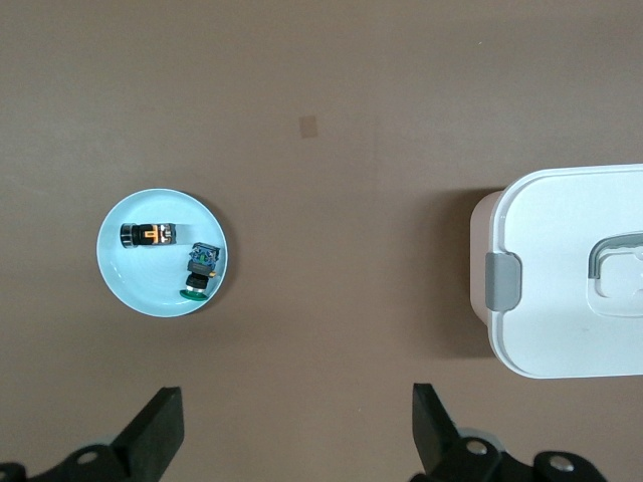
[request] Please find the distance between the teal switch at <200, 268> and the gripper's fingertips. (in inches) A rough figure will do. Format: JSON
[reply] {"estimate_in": 16}
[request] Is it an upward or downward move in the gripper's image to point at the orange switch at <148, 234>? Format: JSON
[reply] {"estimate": "up"}
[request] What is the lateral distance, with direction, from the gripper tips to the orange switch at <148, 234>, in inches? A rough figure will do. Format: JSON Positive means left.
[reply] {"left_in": 9}
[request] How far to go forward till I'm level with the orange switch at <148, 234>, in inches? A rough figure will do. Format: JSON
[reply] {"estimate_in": 15}
